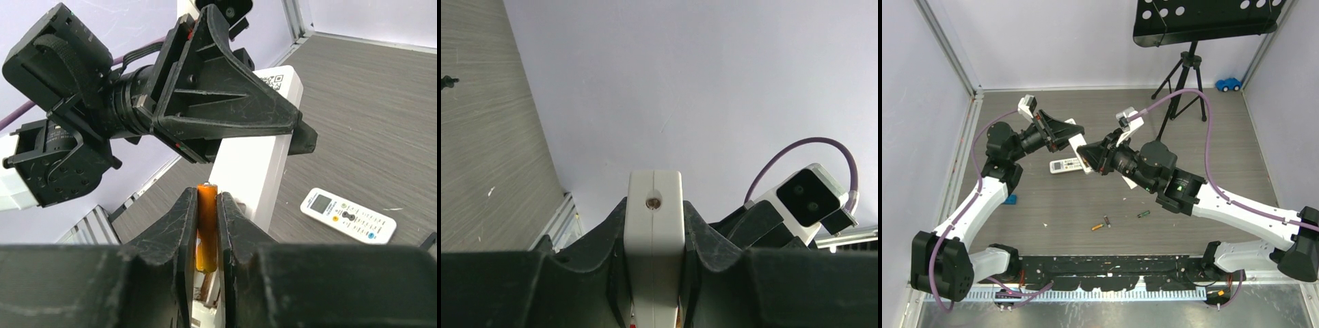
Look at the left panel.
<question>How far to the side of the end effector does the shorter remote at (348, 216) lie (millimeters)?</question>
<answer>Best guess: 201 mm to the right.</answer>
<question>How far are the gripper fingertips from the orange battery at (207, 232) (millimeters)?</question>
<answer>It measures 21 mm.</answer>
